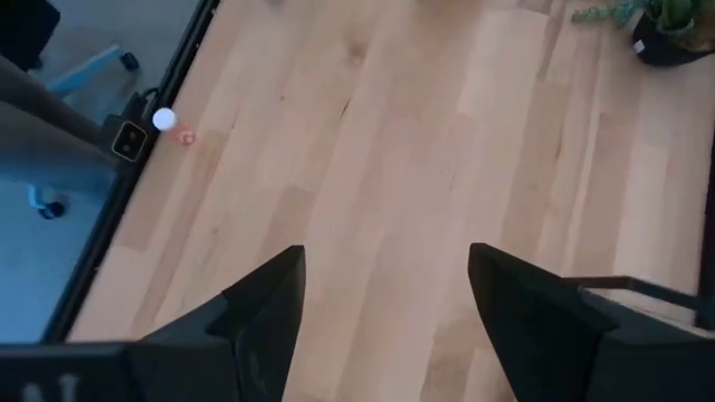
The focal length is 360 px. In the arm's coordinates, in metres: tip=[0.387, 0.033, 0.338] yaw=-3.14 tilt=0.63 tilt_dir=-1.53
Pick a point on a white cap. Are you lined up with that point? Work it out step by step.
White cap: at (164, 116)
Where the gripper would land if lowered straight down: (370, 289)
Error right in the picture ≈ -0.248 m
Error up in the picture ≈ 0.198 m
Picture right, in the arm's axes = (cos(yaw), sin(yaw)) = (cos(-3.14), sin(-3.14)) = (-1.000, -0.002)
Picture up, in the arm's axes = (-sin(yaw), cos(yaw)) = (0.002, -1.000)
Move = error right * picture right + error up * picture up = -0.248 * (-1.000, -0.002) + 0.198 * (0.002, -1.000) = (0.248, -0.198) m
Target = tip + move = (0.387, 0.033) + (0.248, -0.198) = (0.635, -0.165) m
Length of the move = sqrt(0.248^2 + (-0.198)^2) = 0.317 m
Lined up (within 0.02 m)? 0.317 >= 0.02, so no
